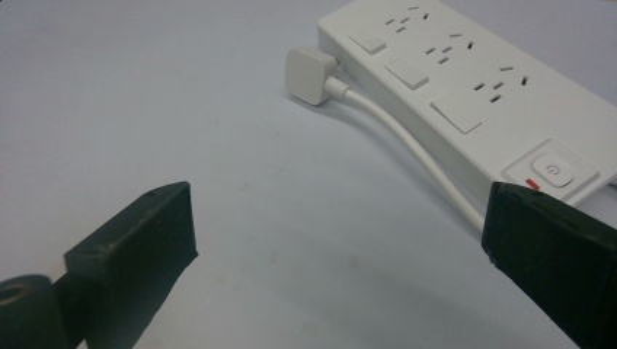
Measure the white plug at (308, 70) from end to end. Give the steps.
Real span ≈ 3.8 cm
Edges: (300, 99), (315, 48)
Span in the image = √((315 − 300)² + (99 − 48)²) = 53 px
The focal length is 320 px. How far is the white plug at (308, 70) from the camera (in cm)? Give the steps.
Distance from the camera = focal length × real span ÷ span in the image = 320 × 3.8 ÷ 53 = 22.9 cm
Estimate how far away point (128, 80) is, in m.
0.299
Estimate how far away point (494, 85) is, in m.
0.196
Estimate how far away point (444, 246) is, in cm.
17.7
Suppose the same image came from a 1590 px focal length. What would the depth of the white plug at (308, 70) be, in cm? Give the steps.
Distance from the camera = focal length × real span ÷ span in the image = 1590 × 3.8 ÷ 53 = 114.0 cm
